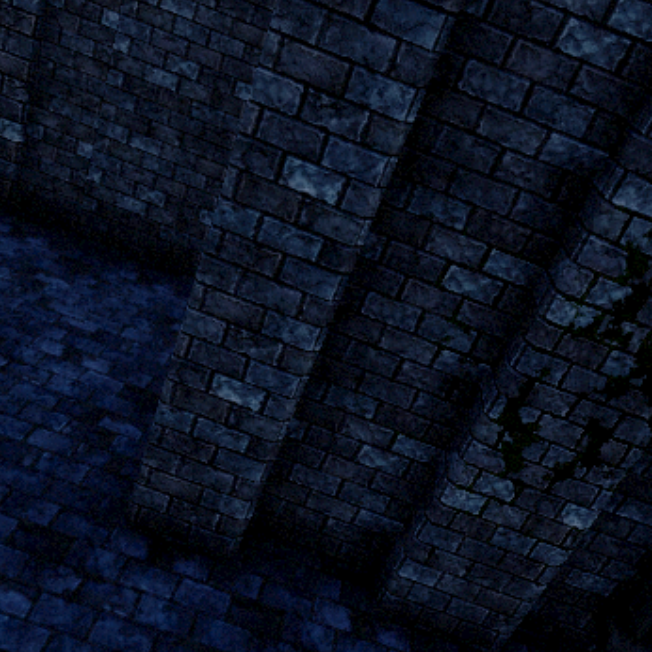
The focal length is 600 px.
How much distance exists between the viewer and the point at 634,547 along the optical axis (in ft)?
14.7

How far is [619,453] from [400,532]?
1733 millimetres

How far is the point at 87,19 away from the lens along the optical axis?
6006mm

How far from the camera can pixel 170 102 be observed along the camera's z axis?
6328 millimetres

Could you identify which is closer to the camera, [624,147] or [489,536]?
[624,147]

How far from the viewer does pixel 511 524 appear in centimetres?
415

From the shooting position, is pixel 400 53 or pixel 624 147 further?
pixel 624 147

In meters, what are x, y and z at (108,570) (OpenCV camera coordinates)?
(-1.40, 1.54, 4.42)

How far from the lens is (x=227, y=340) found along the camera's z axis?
147 inches

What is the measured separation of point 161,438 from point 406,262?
1993 mm

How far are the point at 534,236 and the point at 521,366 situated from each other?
0.76 metres

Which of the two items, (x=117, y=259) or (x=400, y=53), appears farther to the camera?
(x=117, y=259)

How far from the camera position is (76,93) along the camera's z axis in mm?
6443

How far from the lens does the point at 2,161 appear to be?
273 inches

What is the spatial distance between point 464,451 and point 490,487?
0.31m

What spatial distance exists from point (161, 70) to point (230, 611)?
4995mm

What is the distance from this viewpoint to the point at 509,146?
3.13 meters

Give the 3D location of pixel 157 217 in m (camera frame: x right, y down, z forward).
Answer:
(-1.95, -1.30, 7.08)

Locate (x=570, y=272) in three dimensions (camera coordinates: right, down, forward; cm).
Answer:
(133, -30, 318)

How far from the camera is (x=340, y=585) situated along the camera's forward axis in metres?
4.86

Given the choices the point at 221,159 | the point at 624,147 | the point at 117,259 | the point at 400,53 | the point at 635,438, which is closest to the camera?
the point at 400,53

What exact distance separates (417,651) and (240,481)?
176cm

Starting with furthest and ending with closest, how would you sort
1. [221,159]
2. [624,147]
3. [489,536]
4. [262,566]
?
[221,159]
[262,566]
[489,536]
[624,147]
